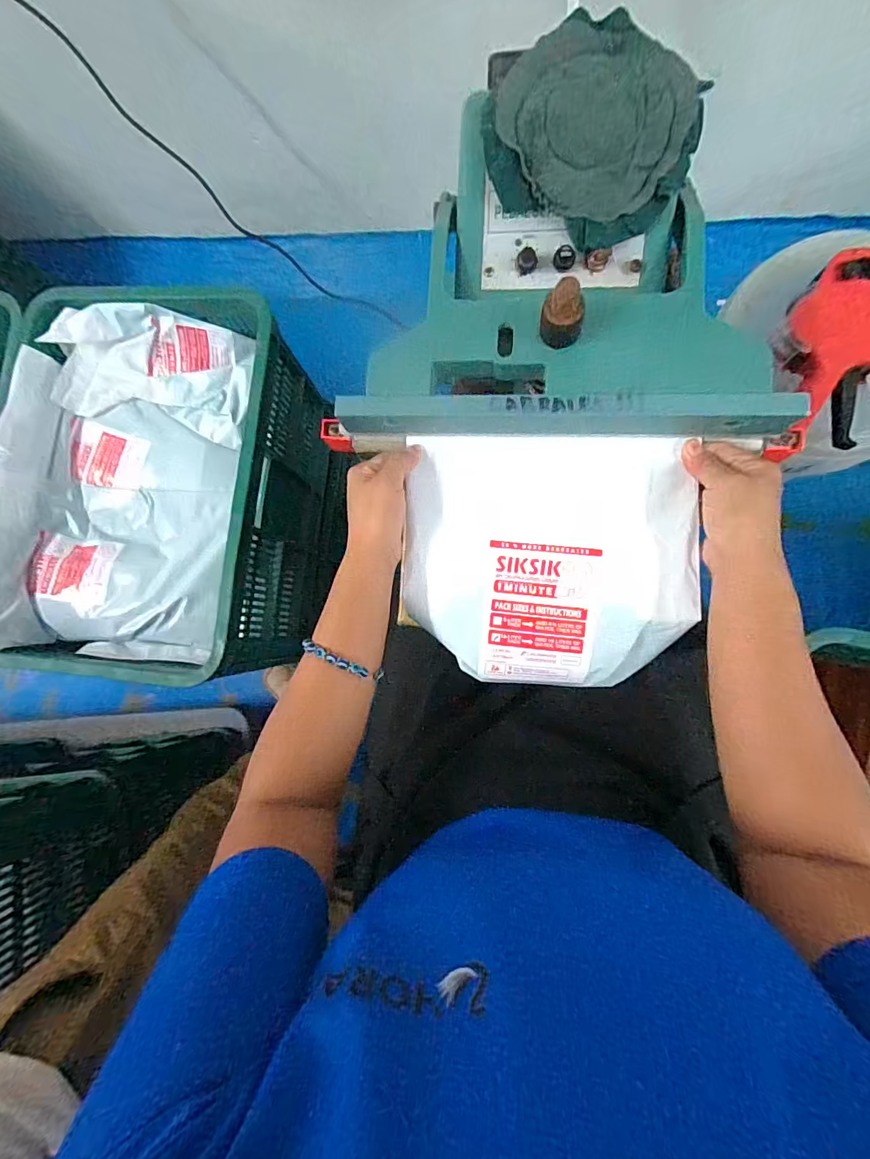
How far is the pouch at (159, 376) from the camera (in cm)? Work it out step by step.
Opposite edges: (36, 342), (250, 387)
Physical size ≈ 31.2 cm
Apparent size = √((250 − 36)² + (387 − 342)²) = 219 px
Focal length ≈ 450 px
Depth = focal length × physical size ÷ apparent size = 450 × 31.2 ÷ 219 = 64.1 cm
